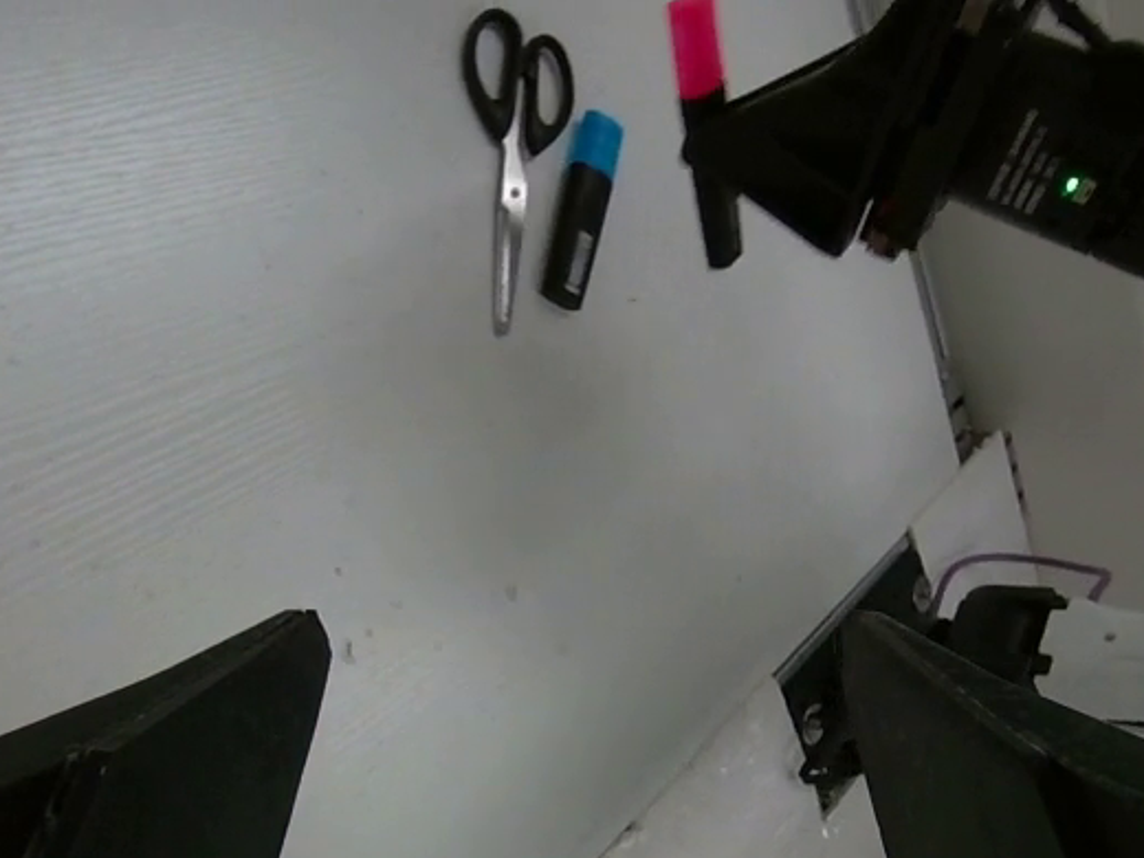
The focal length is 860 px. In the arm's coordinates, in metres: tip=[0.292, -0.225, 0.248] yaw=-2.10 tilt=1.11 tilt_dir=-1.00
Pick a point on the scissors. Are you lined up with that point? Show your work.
Scissors: pixel (509, 113)
Where the gripper would land, going straight down: (184, 594)
Error right in the image ≈ 0.142 m
Error up in the image ≈ 0.231 m
Image right, in the arm's axes = (cos(yaw), sin(yaw)) = (cos(-2.10), sin(-2.10)) = (-0.505, -0.863)
Image up, in the arm's axes = (-sin(yaw), cos(yaw)) = (0.863, -0.505)
Move = error right · image right + error up · image up = 0.142 · (-0.505, -0.863) + 0.231 · (0.863, -0.505) = (0.128, -0.239) m
New position = tip + move = (0.292, -0.225) + (0.128, -0.239) = (0.420, -0.464) m
Length of the move = √(0.128² + (-0.239)²) = 0.271 m
Lined up (within 0.02 m)? 0.271 ≥ 0.02, so no
